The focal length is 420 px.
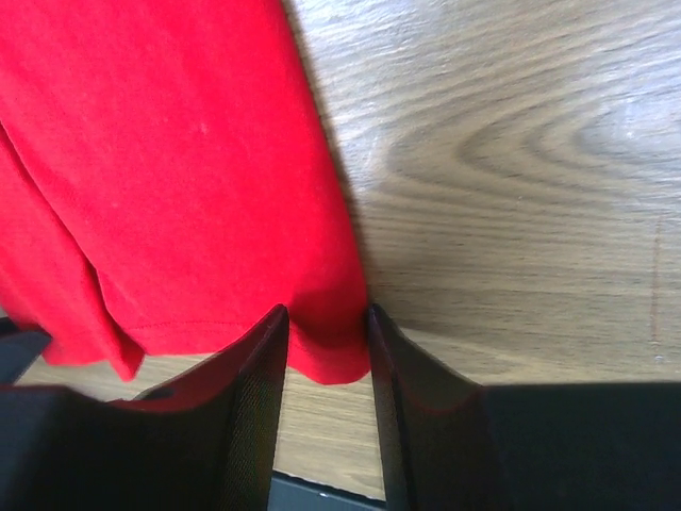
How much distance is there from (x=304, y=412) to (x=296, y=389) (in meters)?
0.02

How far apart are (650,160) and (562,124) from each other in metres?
0.02

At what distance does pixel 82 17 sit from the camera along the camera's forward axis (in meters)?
0.12

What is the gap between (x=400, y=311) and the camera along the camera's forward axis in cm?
14.5

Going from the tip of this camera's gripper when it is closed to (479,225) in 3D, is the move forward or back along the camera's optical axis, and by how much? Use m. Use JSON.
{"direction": "back", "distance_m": 0.032}

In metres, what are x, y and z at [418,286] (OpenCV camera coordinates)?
(0.025, 0.010, 0.137)

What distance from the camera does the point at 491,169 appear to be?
108mm

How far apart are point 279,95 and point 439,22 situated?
46mm

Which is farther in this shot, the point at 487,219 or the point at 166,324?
the point at 166,324

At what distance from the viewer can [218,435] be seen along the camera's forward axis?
71 millimetres

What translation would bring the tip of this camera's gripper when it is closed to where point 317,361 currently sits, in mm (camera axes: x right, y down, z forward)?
(-4, 20, 12)

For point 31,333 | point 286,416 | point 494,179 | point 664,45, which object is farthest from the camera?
point 31,333

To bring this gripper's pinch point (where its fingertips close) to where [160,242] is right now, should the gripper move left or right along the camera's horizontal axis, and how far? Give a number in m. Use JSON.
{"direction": "left", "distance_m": 0.068}

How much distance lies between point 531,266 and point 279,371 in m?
0.08

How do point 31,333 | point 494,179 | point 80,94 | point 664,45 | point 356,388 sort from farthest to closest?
point 31,333 > point 356,388 > point 80,94 > point 494,179 > point 664,45

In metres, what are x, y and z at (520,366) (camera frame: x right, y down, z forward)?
(0.059, 0.036, 0.138)

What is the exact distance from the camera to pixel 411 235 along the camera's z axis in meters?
0.13

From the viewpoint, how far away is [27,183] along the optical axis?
0.588ft

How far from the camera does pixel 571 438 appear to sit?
3.1cm

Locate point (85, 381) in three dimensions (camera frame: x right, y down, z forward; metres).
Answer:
(-0.182, 0.088, 0.292)

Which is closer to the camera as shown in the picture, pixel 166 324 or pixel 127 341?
pixel 166 324

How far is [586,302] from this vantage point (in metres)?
0.12

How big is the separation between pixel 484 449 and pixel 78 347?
0.26 meters

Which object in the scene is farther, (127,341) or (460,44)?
(127,341)

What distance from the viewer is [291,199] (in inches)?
5.19

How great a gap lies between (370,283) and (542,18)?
0.290ft

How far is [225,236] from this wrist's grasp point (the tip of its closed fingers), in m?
0.05
